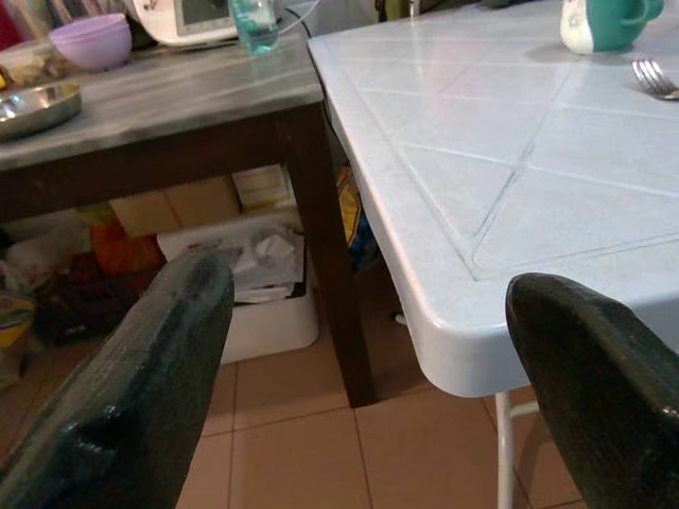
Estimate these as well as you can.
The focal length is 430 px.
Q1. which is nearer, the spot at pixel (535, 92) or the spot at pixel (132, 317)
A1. spot at pixel (132, 317)

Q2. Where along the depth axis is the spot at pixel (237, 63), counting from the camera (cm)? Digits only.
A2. 69.8

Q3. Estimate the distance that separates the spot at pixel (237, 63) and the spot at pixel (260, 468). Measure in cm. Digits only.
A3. 77.5

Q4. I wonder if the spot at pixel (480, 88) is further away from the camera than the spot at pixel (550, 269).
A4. Yes.

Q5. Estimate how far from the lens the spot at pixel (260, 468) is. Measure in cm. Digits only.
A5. 88.9

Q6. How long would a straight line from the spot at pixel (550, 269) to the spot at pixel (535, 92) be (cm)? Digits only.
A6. 24.9

